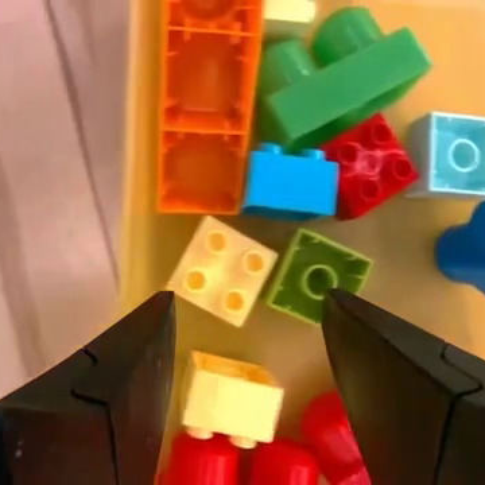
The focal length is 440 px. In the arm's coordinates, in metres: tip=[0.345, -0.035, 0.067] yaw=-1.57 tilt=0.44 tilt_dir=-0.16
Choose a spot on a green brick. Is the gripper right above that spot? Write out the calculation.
Green brick: pixel (321, 267)
Spot straight below the gripper: (233, 303)
Offset right in the image ≈ 0.033 m
Offset up in the image ≈ 0.014 m
Image right, in the arm's axes = (cos(yaw), sin(yaw)) = (cos(-1.57), sin(-1.57)) = (0.001, -1.000)
Image up, in the arm's axes = (-sin(yaw), cos(yaw)) = (1.000, 0.001)
Move = offset right · image right + offset up · image up = 0.033 · (0.001, -1.000) + 0.014 · (1.000, 0.001) = (0.014, -0.033) m
Target = tip + move = (0.345, -0.035) + (0.014, -0.033) = (0.359, -0.068) m
Distance to move = √(0.014² + (-0.033)²) = 0.036 m
Lined up (within 0.02 m)? 0.036 ≥ 0.02, so no
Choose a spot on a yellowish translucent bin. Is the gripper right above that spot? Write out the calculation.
Yellowish translucent bin: pixel (468, 86)
Spot straight below the gripper: (233, 303)
Offset right in the image ≈ 0.112 m
Offset up in the image ≈ 0.098 m
Image right, in the arm's axes = (cos(yaw), sin(yaw)) = (cos(-1.57), sin(-1.57)) = (0.001, -1.000)
Image up, in the arm's axes = (-sin(yaw), cos(yaw)) = (1.000, 0.001)
Move = offset right · image right + offset up · image up = 0.112 · (0.001, -1.000) + 0.098 · (1.000, 0.001) = (0.098, -0.112) m
Target = tip + move = (0.345, -0.035) + (0.098, -0.112) = (0.443, -0.147) m
Distance to move = √(0.098² + (-0.112)²) = 0.149 m
Lined up (within 0.02 m)? 0.149 ≥ 0.02, so no
